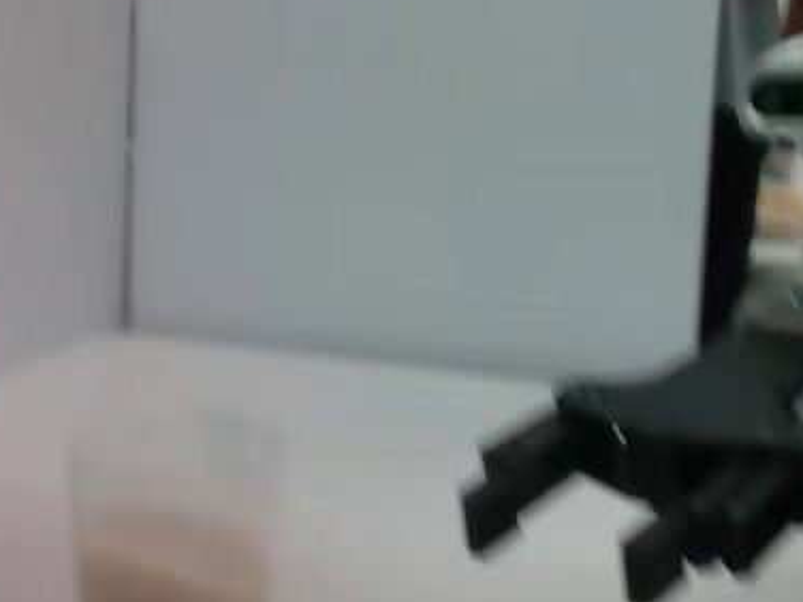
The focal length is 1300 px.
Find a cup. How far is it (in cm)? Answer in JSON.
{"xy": [178, 489], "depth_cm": 38.0}
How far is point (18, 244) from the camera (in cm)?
78.6
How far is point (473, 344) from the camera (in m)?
0.85
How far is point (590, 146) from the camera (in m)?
0.82
